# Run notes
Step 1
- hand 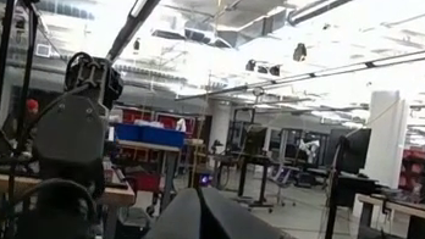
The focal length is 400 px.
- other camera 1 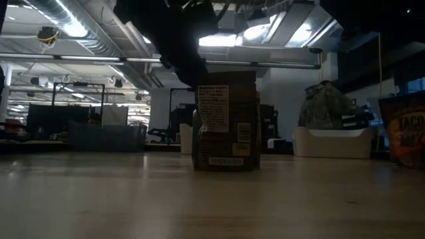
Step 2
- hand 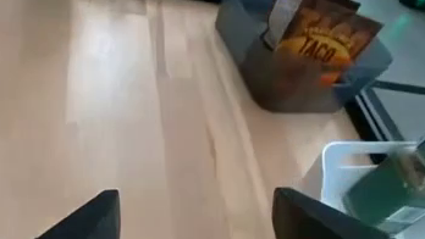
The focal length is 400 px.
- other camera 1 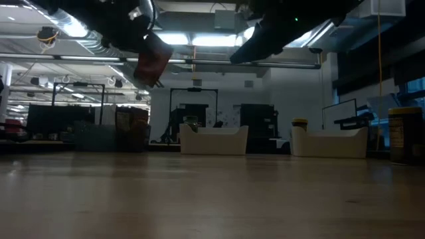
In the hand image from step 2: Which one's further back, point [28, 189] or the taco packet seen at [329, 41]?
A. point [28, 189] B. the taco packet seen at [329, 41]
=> B. the taco packet seen at [329, 41]
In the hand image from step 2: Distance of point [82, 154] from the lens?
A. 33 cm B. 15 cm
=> A. 33 cm
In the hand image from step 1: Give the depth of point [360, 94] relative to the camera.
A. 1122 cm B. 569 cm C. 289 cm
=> B. 569 cm
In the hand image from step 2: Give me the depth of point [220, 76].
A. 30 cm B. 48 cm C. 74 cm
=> B. 48 cm
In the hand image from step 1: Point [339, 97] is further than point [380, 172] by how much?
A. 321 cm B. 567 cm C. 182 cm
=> C. 182 cm
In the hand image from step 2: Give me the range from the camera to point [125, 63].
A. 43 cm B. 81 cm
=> A. 43 cm
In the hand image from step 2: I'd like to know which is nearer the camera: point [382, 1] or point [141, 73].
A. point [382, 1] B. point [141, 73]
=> B. point [141, 73]
